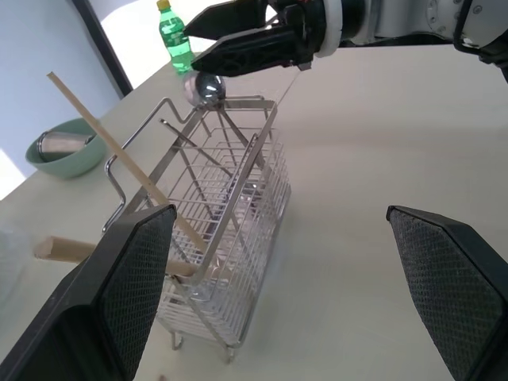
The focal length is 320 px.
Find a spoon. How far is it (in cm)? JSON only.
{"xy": [205, 88], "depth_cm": 31.8}
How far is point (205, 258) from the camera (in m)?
0.190
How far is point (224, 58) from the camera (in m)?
0.217
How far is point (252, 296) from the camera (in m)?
0.316
